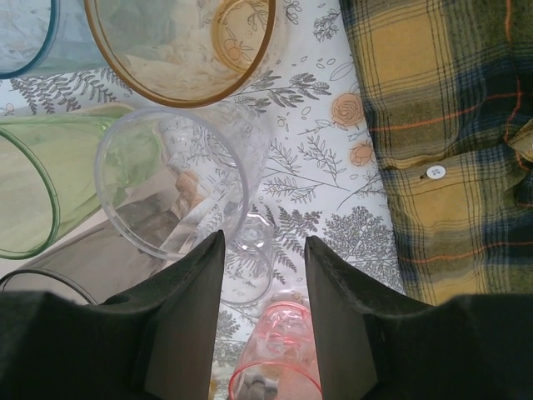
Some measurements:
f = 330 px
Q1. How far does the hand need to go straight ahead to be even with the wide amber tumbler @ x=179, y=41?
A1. ~191 millimetres.

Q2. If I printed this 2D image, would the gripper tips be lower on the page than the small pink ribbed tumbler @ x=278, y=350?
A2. No.

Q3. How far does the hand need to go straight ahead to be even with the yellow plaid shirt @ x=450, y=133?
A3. ~98 millimetres.

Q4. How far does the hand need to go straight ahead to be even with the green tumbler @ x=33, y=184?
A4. ~37 millimetres.

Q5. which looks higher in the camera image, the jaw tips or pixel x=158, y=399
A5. The jaw tips.

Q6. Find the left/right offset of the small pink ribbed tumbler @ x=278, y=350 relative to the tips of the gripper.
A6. 11 millimetres right.

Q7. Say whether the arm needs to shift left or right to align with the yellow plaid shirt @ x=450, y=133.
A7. Right.

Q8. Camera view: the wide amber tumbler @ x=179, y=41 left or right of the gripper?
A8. Left.

